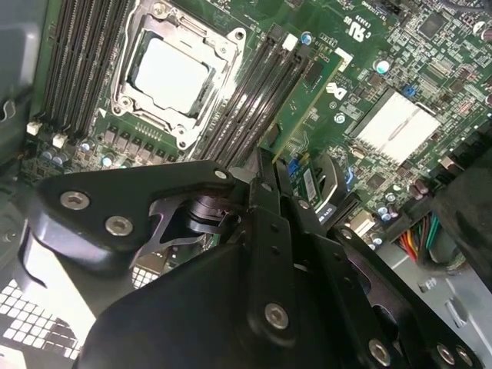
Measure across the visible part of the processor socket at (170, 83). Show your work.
Real size ≈ 8.3 cm
Edge pixels: (155, 126), (194, 17)
Apparent size = √((194 - 155)² + (126 - 17)²) = 116 px
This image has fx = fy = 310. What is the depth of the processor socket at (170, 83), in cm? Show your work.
Distance from the camera = focal length × real size / apparent size = 310 × 8.3 / 116 = 22.2 cm
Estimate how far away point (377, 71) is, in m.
0.206
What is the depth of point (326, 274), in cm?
8.6
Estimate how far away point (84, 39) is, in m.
0.208
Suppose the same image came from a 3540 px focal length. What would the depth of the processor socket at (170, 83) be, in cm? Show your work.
Distance from the camera = focal length × real size / apparent size = 3540 × 8.3 / 116 = 253.3 cm
